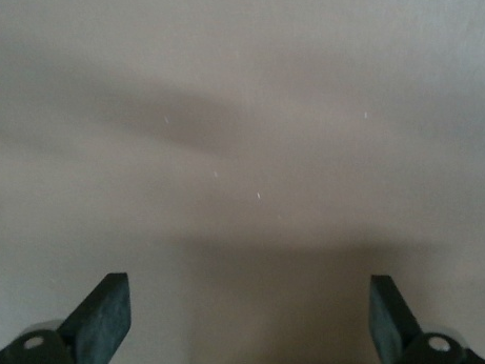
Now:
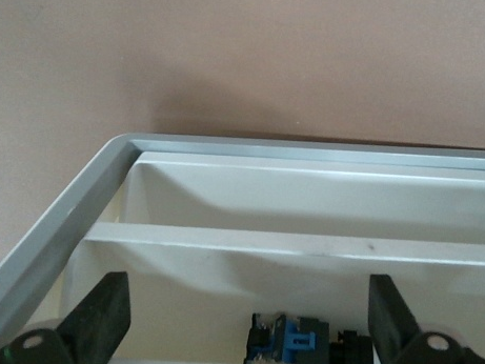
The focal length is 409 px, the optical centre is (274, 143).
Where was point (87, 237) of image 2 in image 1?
out of view
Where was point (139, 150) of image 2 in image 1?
out of view
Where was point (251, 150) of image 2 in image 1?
out of view
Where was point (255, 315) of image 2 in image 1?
out of view
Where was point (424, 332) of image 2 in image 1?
on the gripper
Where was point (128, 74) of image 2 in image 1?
out of view
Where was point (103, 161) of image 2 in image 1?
out of view
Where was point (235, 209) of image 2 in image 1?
out of view
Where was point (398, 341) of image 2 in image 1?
on the gripper
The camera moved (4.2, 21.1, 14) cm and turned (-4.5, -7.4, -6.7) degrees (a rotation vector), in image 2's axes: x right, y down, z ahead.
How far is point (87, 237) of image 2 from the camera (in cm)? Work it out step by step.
Same point in image 1: out of view, so can't triangulate
Depth by eye ≈ 17.8 cm
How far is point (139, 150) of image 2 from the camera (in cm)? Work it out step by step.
Same point in image 1: out of view, so can't triangulate
Depth by eye ≈ 24.8 cm
